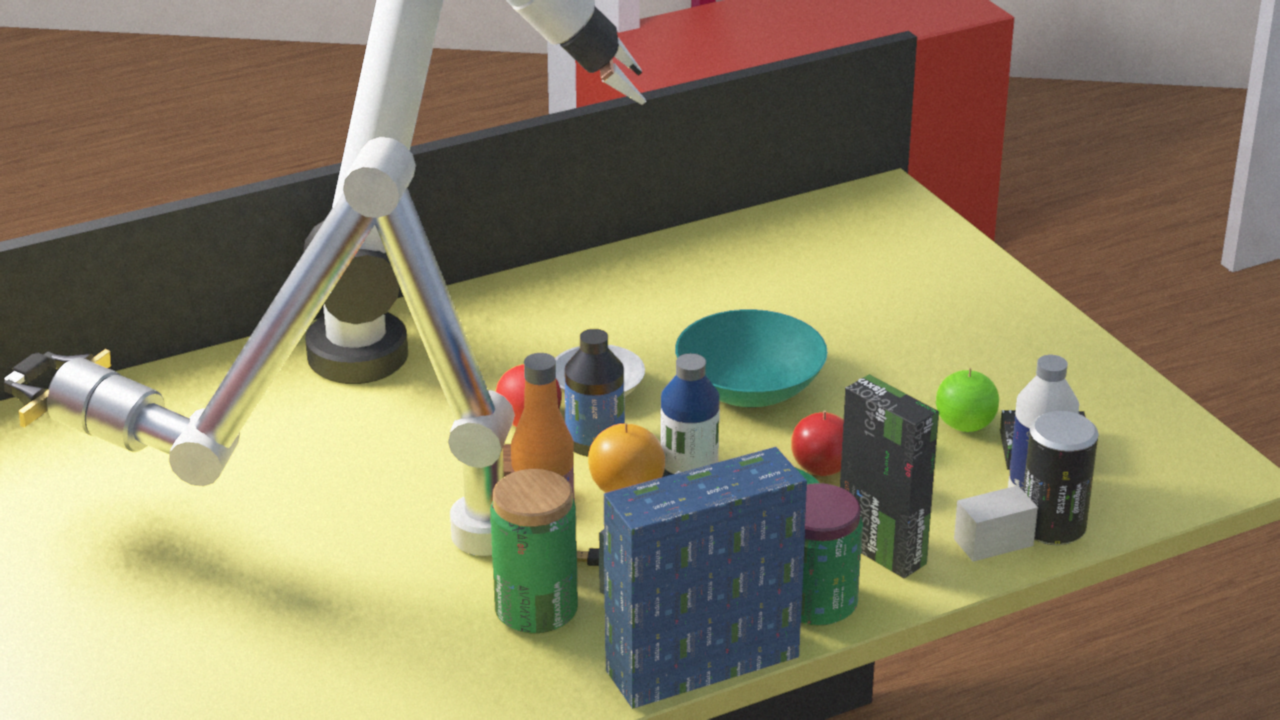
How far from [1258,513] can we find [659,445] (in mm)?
614

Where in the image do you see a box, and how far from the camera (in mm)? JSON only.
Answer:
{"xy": [703, 575], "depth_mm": 2122}

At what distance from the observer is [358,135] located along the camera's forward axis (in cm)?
249.8

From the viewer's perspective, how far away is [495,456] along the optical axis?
2.29m

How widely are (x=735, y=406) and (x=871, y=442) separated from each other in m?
0.32

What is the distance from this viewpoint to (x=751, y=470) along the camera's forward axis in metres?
2.13

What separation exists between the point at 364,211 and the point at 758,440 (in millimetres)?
562

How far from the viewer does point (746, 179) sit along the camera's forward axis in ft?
9.58

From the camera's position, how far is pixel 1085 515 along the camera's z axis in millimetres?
2364

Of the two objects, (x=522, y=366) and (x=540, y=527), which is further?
(x=522, y=366)

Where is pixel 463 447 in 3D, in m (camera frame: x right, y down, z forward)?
(-0.169, 0.084, 2.293)

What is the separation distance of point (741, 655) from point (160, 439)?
1.953 ft

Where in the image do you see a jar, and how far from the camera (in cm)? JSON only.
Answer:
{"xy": [534, 551], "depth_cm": 219.9}

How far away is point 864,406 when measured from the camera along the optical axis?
2270mm

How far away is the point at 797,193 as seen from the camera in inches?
116.86

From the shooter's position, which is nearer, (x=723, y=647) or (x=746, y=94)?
(x=723, y=647)

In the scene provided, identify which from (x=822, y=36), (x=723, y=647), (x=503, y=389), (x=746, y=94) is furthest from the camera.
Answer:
(x=822, y=36)

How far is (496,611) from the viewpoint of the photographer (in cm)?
226.9

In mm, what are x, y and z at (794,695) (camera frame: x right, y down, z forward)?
(222, 481, 3432)
